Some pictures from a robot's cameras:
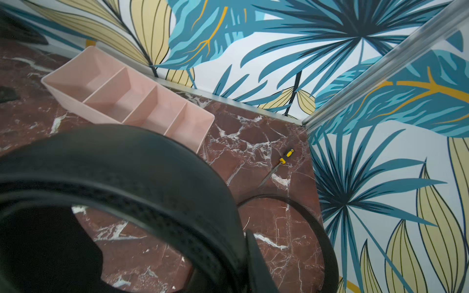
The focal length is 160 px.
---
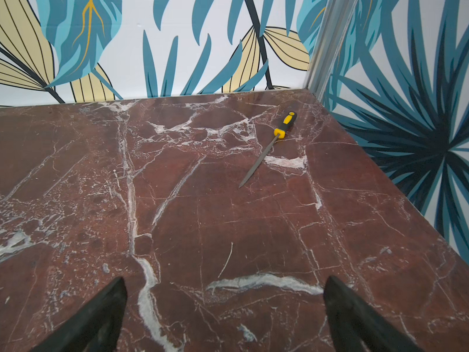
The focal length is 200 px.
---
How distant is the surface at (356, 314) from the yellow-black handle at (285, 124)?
Just about 27.6 cm.
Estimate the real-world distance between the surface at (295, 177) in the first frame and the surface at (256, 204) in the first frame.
I'd say 15.4 cm.
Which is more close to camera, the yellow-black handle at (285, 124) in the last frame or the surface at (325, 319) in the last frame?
It's the surface at (325, 319) in the last frame.
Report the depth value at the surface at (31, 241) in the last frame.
18.6 cm or so.
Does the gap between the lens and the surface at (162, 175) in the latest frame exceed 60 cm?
No
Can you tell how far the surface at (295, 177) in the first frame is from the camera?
48.1 cm from the camera.
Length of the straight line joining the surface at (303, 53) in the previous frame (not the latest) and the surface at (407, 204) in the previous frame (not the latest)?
I get 37.3 cm.
